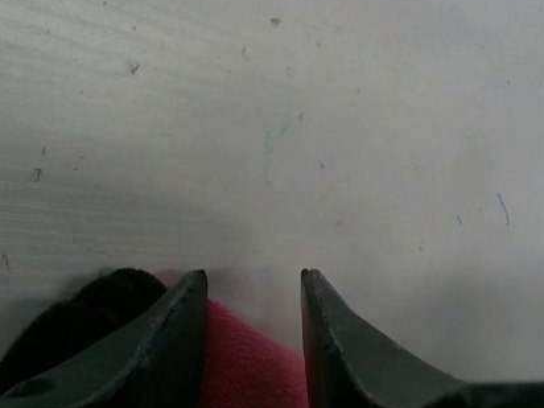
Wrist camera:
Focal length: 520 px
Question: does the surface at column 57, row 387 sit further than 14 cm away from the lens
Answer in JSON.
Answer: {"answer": false}

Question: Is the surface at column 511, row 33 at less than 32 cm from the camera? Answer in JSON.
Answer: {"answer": true}

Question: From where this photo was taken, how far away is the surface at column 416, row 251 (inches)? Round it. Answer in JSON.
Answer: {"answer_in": 9}

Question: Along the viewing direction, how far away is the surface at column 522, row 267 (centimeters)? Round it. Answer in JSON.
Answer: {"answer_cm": 30}

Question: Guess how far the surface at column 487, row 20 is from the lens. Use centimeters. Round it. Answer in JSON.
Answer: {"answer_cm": 24}

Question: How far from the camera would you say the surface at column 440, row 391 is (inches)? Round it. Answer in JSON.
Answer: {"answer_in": 3}

